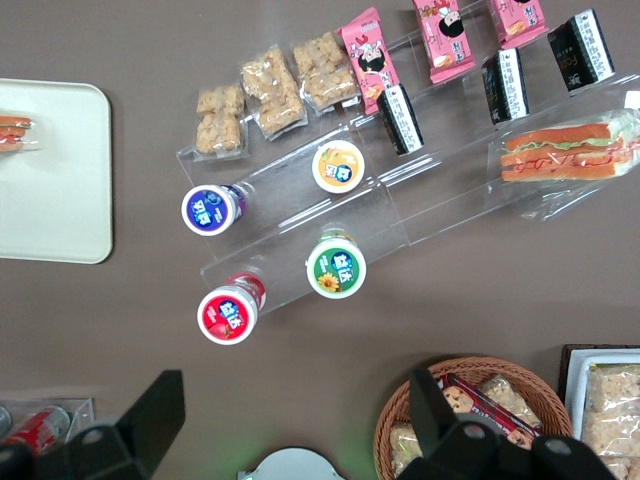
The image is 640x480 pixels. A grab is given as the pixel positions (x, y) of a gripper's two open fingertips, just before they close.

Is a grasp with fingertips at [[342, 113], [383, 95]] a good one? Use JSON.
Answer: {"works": false, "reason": "finger_hits_object"}

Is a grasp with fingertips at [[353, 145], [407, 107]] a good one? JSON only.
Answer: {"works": false, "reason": "blocked"}

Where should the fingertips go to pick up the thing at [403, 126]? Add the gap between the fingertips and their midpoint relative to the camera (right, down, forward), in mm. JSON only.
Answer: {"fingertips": [[377, 132], [418, 115]], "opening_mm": 52, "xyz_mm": [86, -136, 449]}

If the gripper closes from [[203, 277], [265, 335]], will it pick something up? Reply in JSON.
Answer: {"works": true}

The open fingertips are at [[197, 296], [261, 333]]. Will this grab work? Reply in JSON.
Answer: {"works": true}

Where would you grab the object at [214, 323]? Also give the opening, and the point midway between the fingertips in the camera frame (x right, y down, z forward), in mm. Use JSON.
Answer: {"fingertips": [[204, 284], [263, 330]], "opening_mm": 76, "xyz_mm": [-92, 69, 394]}

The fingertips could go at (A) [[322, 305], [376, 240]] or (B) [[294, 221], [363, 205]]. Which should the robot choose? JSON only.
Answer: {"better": "A", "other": "misses"}

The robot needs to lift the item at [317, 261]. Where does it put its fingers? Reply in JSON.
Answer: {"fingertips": [[298, 263], [373, 261]]}

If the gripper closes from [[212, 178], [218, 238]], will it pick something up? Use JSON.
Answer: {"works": true}

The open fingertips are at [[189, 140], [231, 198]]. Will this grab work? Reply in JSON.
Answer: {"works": false, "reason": "finger_hits_object"}

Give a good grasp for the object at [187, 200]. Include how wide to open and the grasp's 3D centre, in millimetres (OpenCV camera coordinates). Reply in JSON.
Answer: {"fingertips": [[208, 176], [223, 240]], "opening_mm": 75, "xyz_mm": [-124, -36, 441]}

